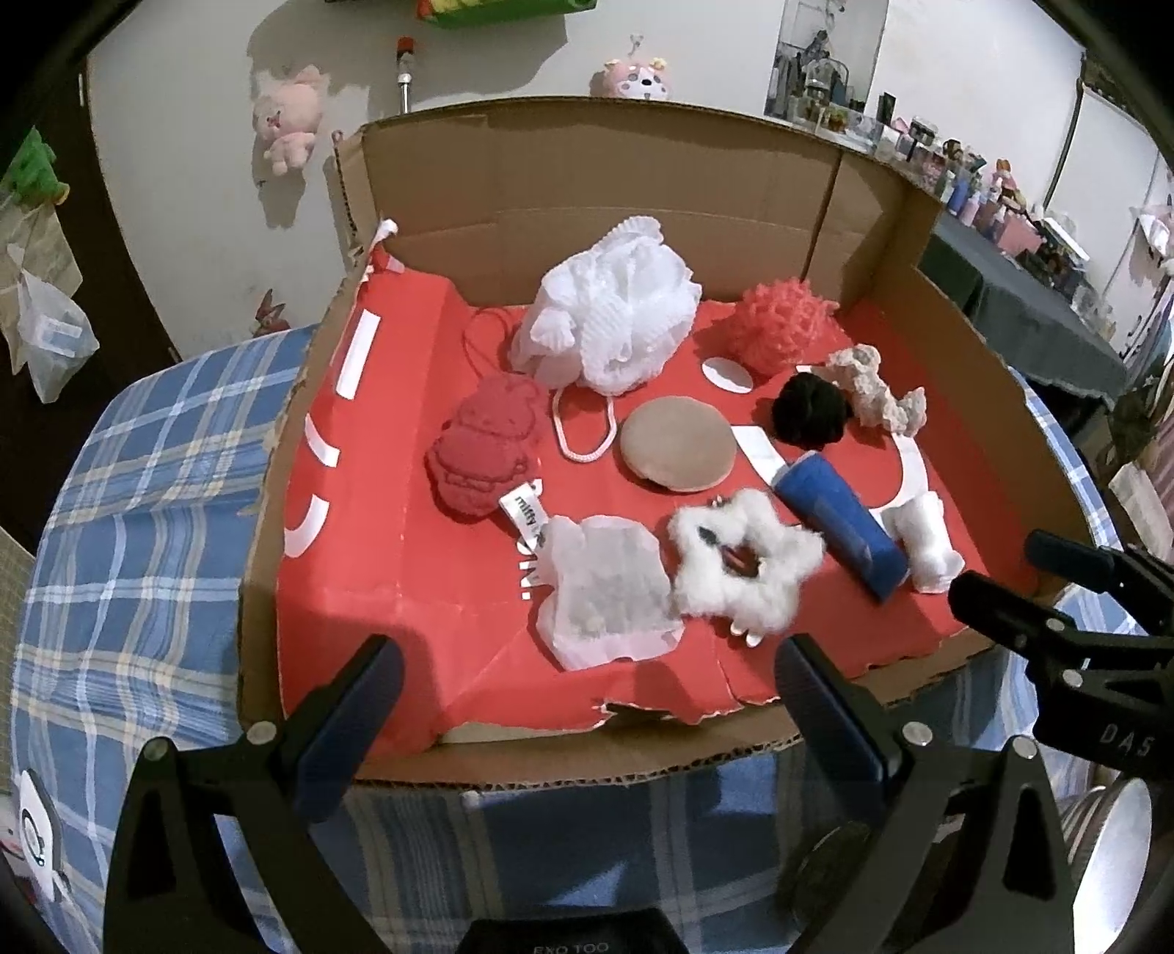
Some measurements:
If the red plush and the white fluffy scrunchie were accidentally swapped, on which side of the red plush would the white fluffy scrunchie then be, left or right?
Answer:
left
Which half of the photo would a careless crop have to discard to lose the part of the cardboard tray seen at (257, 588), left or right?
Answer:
left
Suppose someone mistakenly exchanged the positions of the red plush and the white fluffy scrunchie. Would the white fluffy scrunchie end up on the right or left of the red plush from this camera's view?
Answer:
left
